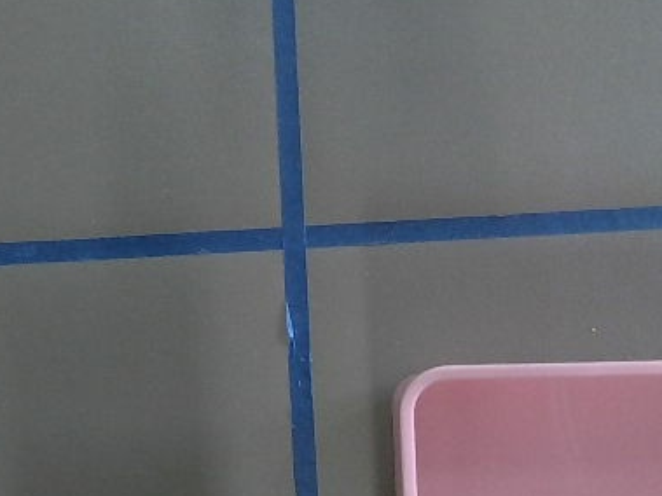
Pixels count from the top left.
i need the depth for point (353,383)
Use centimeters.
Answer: ~35.6 cm
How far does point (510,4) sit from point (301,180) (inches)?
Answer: ~4.8 in
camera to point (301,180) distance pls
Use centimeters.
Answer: ~36.3 cm
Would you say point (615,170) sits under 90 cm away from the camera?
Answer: Yes
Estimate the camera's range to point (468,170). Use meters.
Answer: ~0.366 m
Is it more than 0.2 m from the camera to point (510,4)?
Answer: Yes
